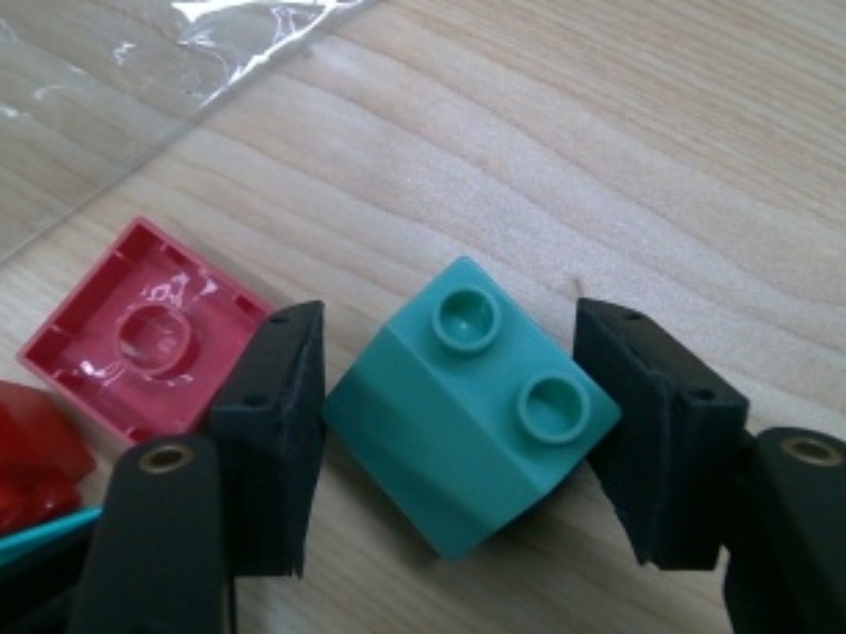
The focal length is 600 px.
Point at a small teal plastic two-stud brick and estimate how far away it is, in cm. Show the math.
Location: (467, 412)
Edges: (383, 331), (542, 495)
Span in the image = sqrt((542 - 383)^2 + (495 - 331)^2) = 228 px
Real span ≈ 2.8 cm
Depth = focal length * real span / span in the image = 600 * 2.8 / 228 = 7.4 cm
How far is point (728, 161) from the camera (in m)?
0.124
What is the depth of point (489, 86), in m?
0.129
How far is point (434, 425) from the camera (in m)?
0.077
